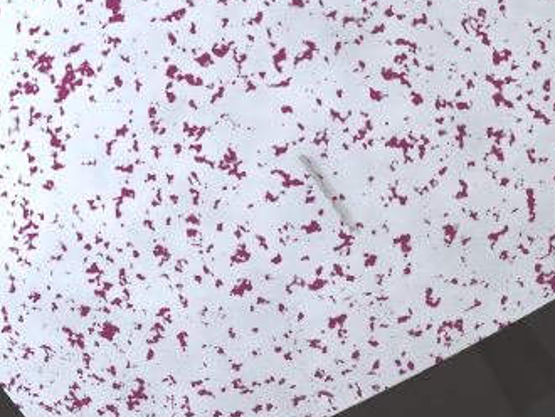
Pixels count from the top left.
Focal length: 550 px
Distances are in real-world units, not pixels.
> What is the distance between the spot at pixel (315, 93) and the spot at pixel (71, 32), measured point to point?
roughly 8.2 in
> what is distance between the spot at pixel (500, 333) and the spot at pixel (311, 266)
roughly 16.5 in
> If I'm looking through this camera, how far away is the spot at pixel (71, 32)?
roughly 16.6 in
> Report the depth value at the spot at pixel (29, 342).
roughly 19.0 in
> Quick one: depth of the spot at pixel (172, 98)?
roughly 16.8 in
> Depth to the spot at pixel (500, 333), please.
roughly 28.4 in
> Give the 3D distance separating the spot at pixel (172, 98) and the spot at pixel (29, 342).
roughly 10.7 in
